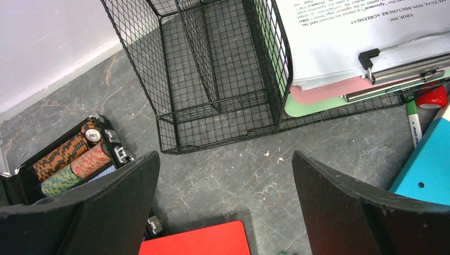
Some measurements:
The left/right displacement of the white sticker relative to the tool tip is 25.7 centimeters to the left.
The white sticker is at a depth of 43.8 centimeters.
